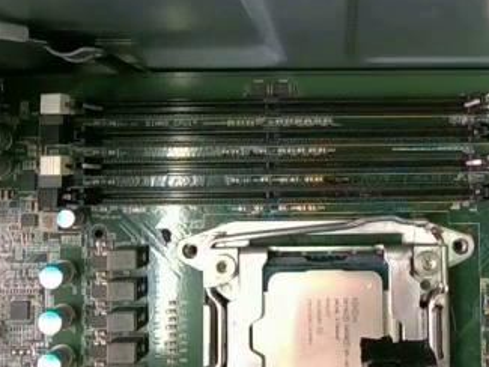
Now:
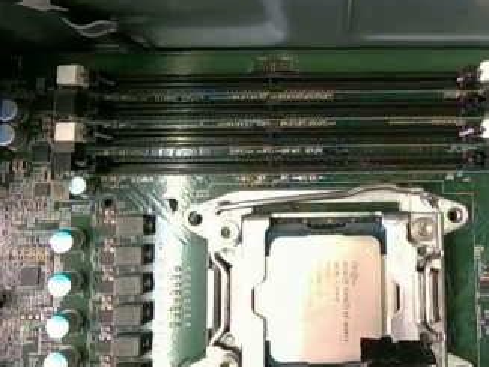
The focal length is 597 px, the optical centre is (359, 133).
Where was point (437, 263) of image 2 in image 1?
[441, 299]
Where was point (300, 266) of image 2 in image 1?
[299, 303]
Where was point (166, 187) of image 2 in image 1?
[158, 217]
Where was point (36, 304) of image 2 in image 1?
[27, 339]
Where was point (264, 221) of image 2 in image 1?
[261, 255]
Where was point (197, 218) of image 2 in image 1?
[192, 250]
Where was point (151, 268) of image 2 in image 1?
[145, 302]
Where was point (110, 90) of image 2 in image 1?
[98, 116]
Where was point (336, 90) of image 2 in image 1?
[336, 116]
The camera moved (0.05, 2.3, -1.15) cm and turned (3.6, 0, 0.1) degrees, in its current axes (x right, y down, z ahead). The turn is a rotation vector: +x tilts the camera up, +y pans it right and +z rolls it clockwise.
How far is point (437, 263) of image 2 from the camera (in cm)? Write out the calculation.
Same point in image 1: (441, 299)
Lens distortion: small
Without the rotation = (441, 299) rotated by (-3.6, 0, -0.1) degrees = (443, 340)
Parallax in y = 340 - 263 = 77 px
Pixels from centre = 340 - 133 = 207 px
Depth = (focal length × move down - pixels from centre × move ahead) / parallax = (597 × 2.3 - 207 × (-1.15)) / 77 = (1373.1 - (-238.05)) / 77 = 1611.15 / 77 = 20.9 cm
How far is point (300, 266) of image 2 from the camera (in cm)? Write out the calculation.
Same point in image 1: (299, 303)
Lens distortion: small
Without the rotation = (299, 303) rotated by (-3.6, 0, -0.1) degrees = (298, 344)
Parallax in y = 344 - 266 = 78 px
Pixels from centre = 344 - 133 = 211 px
Depth = (focal length × move down - pixels from centre × move ahead) / parallax = (597 × 2.3 - 211 × (-1.15)) / 78 = (1373.1 - (-242.65)) / 78 = 1615.75 / 78 = 20.7 cm
